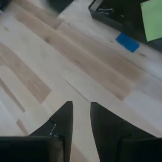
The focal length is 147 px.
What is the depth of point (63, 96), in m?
0.36
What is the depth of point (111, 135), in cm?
6.6
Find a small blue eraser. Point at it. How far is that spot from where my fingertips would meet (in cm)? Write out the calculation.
Where the fingertips would meet: at (81, 106), depth ≈ 10.9 cm
Small blue eraser: at (128, 42), depth ≈ 32.3 cm
Ahead = object depth - fingertip depth = 32.3 - 10.9 = 21.4 cm
Right of the fingertips ≈ 12.4 cm
Down from the fingertips ≈ -10.4 cm
Total distance = √(ahead² + right² + down²) = √(21.4² + 12.4² + (-10.4)²) = 26.8 cm
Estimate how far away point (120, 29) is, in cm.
33.4
